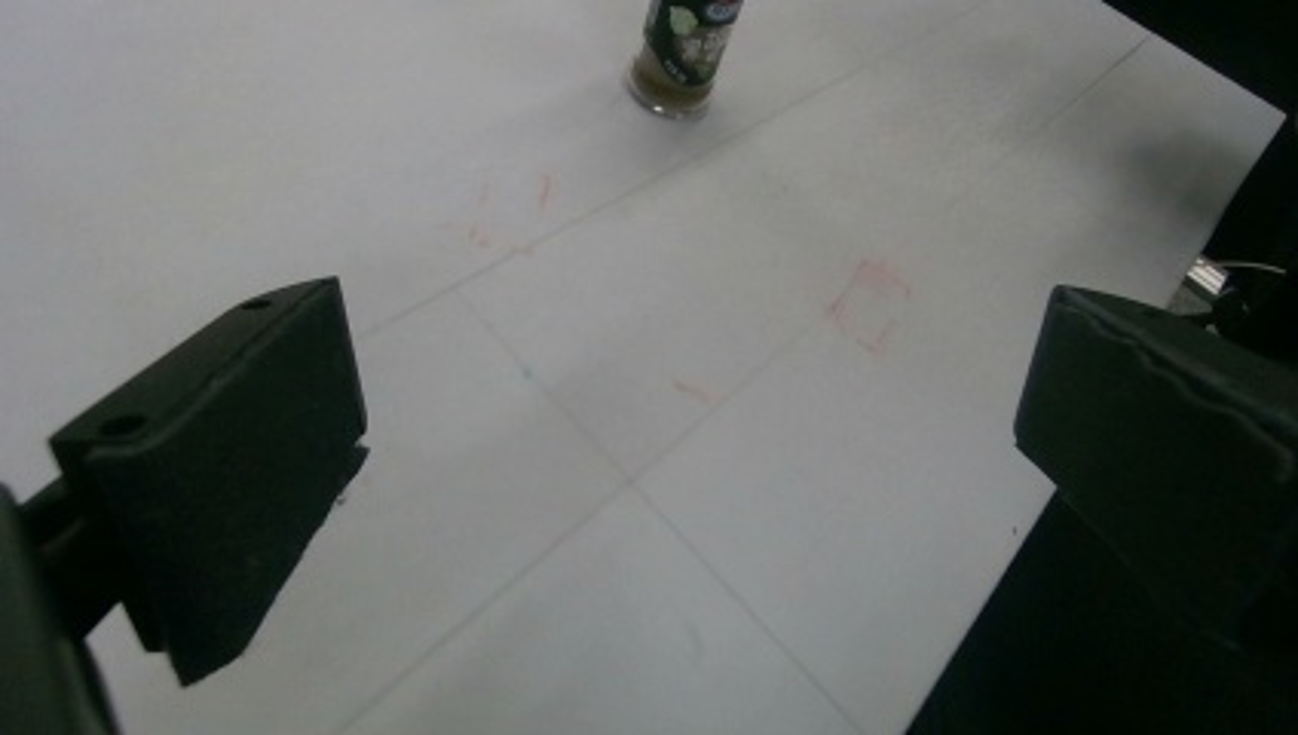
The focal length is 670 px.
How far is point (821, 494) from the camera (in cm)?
22.6
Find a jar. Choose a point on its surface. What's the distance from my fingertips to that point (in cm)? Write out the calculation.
Where the fingertips would meet: pixel (678, 339), depth ≈ 10.8 cm
Jar: pixel (687, 59), depth ≈ 28.4 cm
Forward = object depth - fingertip depth = 28.4 - 10.8 = 17.6 cm
Right of the fingertips ≈ 1.2 cm
Down from the fingertips ≈ -12.8 cm
Total distance = √(forward² + right² + down²) = √(17.6² + 1.2² + (-12.8)²) = 21.8 cm
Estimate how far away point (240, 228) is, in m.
0.225
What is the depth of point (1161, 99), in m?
0.451
